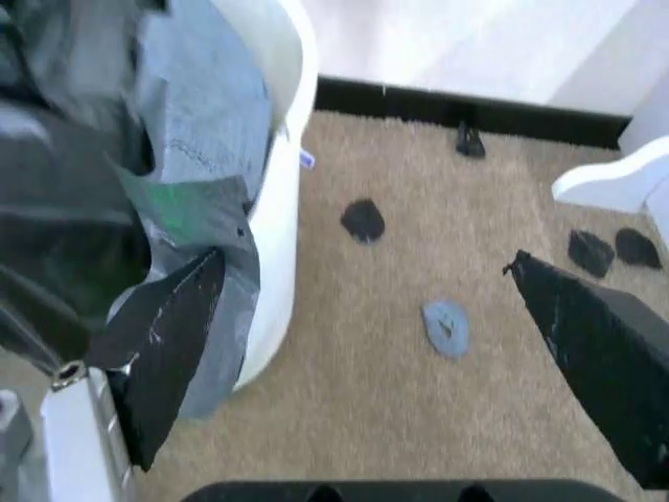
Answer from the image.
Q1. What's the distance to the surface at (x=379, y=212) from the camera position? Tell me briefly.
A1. The camera is 53.3 centimetres from the surface at (x=379, y=212).

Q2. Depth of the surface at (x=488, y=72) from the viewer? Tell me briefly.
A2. Its depth is about 56.0 centimetres.

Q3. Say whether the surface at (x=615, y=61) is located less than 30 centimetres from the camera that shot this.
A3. No

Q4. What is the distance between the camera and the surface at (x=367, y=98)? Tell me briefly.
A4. Roughly 61.0 centimetres from the viewpoint.

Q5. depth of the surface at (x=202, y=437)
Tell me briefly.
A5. Roughly 37.8 centimetres from the viewpoint.

